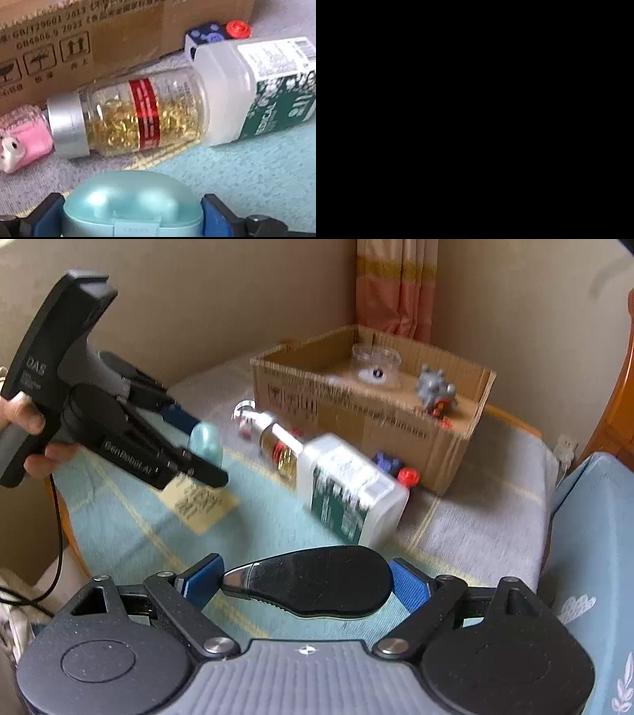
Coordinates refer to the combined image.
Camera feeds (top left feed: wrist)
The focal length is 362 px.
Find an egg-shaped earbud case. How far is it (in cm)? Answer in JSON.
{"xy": [131, 218], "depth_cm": 12.8}
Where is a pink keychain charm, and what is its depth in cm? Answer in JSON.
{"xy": [6, 141], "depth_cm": 20.2}
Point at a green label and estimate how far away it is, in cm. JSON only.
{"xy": [263, 91], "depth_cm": 19.2}
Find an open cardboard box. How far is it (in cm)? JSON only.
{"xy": [89, 42], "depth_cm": 22.7}
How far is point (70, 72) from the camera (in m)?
0.238
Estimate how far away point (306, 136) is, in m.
0.238
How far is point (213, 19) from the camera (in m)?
0.272
